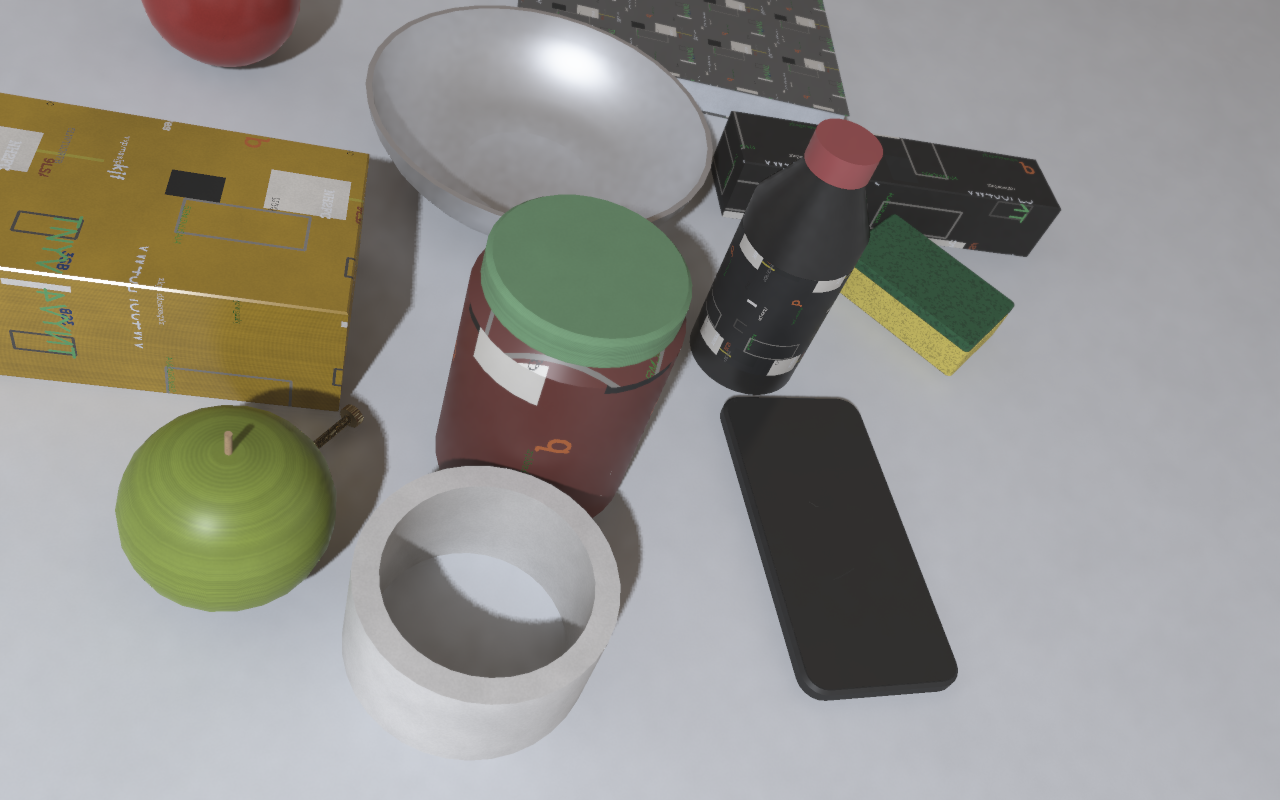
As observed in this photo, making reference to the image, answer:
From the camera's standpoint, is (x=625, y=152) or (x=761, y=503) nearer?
(x=761, y=503)

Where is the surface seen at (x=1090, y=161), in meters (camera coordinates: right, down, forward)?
(0.316, -0.167, 0.775)

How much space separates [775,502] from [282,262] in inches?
9.15

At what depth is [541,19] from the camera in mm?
619

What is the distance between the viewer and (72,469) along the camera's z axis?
0.422 m

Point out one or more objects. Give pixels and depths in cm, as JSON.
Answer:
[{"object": "bolt", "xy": [346, 419], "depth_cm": 46.2}]

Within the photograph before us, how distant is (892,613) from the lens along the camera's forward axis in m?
0.473

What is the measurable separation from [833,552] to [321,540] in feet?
0.724

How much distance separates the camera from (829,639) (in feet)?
1.496

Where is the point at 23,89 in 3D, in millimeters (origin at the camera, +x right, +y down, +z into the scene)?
(-302, -152, 541)

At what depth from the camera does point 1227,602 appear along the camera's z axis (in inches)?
21.33

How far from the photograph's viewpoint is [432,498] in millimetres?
402

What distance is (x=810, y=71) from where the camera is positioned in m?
0.708

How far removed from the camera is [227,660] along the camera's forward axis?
0.392 meters

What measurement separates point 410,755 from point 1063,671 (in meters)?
0.286

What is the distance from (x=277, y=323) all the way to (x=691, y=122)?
27.1 cm

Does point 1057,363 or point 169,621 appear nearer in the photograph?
point 169,621

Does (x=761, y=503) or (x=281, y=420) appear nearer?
(x=281, y=420)
